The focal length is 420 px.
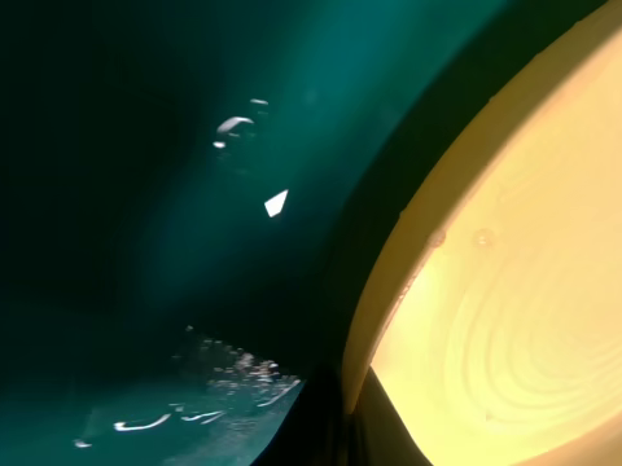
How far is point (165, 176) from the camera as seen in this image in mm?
62

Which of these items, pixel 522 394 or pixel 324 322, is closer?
pixel 324 322

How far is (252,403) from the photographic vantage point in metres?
0.093

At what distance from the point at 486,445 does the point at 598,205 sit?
0.286 feet

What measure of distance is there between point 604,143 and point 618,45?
0.88 inches

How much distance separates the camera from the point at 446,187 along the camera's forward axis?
0.080 m

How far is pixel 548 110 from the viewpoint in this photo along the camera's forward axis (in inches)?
3.07

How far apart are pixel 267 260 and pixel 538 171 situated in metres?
0.061

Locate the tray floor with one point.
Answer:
(122, 194)

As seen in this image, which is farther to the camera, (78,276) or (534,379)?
(534,379)

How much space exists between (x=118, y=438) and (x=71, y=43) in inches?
2.84

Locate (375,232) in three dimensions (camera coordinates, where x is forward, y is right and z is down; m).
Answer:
(0.084, 0.013, 0.000)

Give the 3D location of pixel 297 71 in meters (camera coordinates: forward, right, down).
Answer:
(0.061, -0.002, -0.023)

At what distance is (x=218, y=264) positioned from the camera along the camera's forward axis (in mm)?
73

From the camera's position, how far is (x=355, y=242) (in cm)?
8.3

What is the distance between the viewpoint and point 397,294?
0.083 meters

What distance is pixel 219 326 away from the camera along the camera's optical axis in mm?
80
